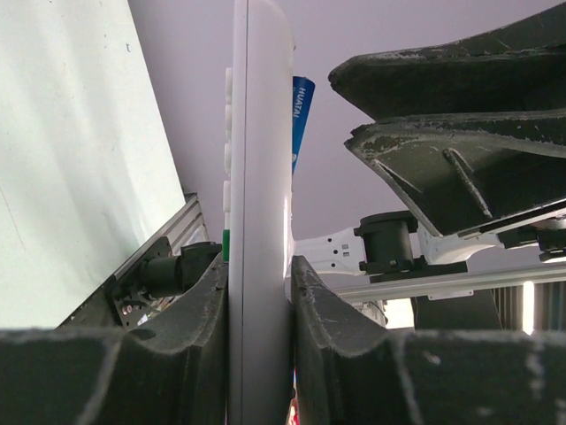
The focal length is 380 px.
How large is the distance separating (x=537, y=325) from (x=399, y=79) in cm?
402.1

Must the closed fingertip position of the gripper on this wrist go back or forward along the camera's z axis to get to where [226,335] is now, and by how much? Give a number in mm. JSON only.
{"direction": "back", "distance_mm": 49}

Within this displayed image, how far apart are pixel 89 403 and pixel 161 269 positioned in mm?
566

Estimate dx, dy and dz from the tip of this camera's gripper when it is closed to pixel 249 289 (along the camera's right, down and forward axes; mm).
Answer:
(-2, 1, -47)

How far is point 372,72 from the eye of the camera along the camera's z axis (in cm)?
13.4

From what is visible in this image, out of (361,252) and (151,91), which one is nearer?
(361,252)

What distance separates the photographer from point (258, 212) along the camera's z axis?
0.340 feet

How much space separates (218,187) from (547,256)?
0.674 meters

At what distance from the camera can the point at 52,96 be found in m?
0.455

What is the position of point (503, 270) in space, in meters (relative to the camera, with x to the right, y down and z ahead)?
(0.485, 0.128, 0.850)

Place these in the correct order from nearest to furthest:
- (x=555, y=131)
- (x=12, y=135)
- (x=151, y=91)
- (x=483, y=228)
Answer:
(x=555, y=131), (x=483, y=228), (x=12, y=135), (x=151, y=91)

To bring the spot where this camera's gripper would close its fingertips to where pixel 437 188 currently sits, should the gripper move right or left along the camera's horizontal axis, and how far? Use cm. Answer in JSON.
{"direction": "right", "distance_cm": 7.2}

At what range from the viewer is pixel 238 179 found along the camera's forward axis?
10.4 cm

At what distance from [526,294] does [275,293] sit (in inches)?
159.84

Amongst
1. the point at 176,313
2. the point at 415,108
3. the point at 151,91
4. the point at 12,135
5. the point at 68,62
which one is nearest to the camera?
the point at 176,313

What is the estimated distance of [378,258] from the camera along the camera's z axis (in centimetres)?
51.1

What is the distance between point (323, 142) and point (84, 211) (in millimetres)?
492

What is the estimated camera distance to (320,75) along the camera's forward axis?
2.496ft

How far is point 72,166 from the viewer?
47.2 centimetres

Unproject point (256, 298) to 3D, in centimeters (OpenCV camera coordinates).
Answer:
(-0.7, 2.3, 10.2)

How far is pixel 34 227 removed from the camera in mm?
396

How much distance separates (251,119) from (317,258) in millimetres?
430

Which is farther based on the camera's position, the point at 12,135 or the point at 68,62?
the point at 68,62

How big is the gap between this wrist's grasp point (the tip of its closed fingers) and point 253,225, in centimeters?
4.9

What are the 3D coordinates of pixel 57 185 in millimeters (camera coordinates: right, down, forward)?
(-268, -32, 439)

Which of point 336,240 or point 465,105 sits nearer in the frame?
point 465,105

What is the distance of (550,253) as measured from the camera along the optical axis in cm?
27.8
